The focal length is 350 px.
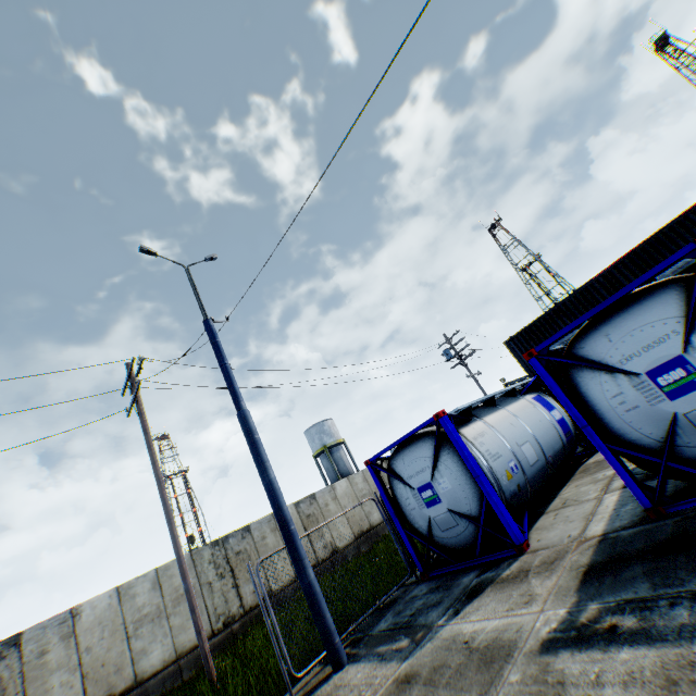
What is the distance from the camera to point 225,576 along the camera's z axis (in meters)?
13.7

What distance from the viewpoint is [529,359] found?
6.32 m

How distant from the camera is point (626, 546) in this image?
4.85 meters

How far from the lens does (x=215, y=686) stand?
8.05 metres

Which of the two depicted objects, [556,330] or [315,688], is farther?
[556,330]

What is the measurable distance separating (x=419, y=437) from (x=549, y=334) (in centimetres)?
1437

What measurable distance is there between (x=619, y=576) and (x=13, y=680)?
49.5 ft

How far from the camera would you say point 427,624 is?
585cm

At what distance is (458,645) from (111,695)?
12.1 meters

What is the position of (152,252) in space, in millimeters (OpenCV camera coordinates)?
(-5237, -2553, 9336)

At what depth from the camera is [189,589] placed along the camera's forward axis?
9.37 m

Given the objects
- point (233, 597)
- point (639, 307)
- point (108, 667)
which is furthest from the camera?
point (233, 597)

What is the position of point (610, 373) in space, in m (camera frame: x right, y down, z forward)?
(4.17, 0.41, 5.53)

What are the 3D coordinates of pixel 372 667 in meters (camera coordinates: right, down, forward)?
(0.38, 5.01, 5.46)

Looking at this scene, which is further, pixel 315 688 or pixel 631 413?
pixel 315 688

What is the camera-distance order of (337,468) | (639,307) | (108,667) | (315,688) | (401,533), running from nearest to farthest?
(639,307) < (315,688) < (401,533) < (108,667) < (337,468)

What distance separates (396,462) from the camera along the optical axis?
892 cm

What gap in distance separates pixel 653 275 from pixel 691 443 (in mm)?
2449

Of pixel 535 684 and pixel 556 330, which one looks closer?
pixel 535 684

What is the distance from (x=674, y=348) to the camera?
4.94 meters

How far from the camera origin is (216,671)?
9.60 metres

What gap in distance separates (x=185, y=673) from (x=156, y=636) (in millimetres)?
1525

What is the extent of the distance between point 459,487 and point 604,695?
4760 mm
